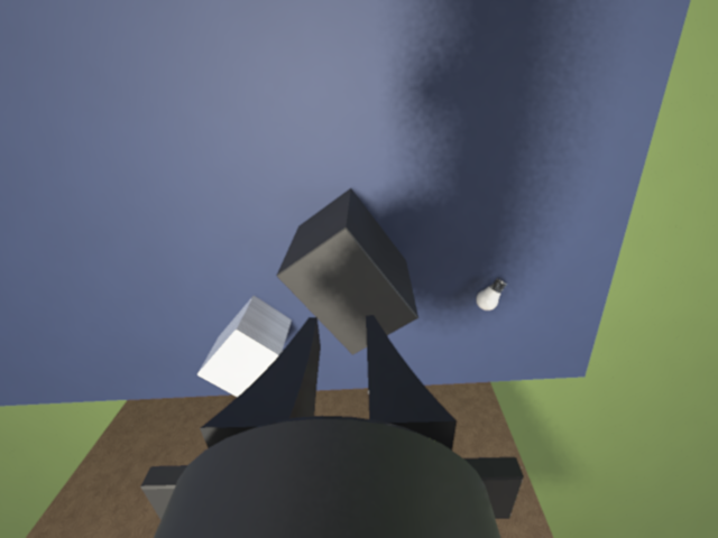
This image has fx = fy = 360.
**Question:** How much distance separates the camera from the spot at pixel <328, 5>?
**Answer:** About 0.254 m

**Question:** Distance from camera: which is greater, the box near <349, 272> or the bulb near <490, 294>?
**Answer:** The bulb

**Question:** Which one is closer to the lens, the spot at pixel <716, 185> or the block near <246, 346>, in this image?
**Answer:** The block near <246, 346>

